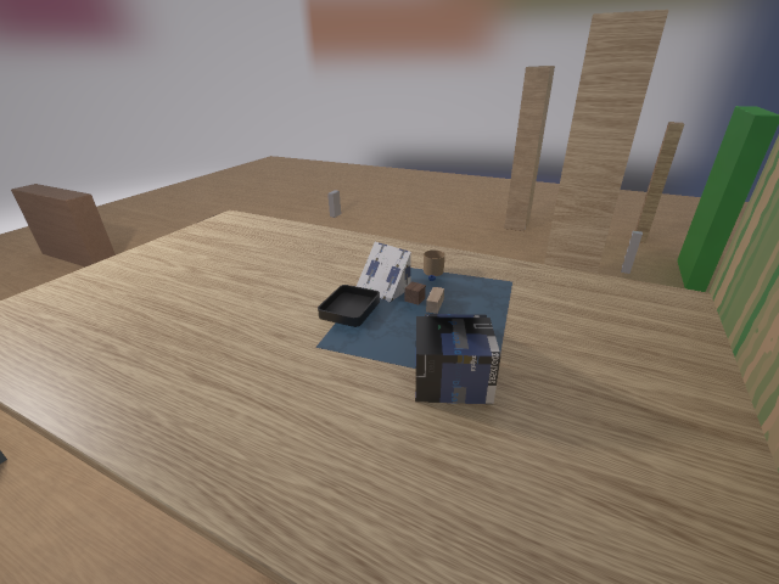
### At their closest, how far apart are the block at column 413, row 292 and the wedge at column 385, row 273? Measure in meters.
0.021 m

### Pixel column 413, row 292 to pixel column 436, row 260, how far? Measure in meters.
0.150 m

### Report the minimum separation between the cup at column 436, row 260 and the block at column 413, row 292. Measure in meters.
0.107 m

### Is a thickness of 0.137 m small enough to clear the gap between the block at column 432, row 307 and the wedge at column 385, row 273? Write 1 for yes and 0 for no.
0

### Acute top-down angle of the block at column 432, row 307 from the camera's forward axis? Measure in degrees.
20°

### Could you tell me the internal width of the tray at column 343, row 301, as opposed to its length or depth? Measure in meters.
0.099 m

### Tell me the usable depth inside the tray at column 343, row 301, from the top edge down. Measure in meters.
0.021 m

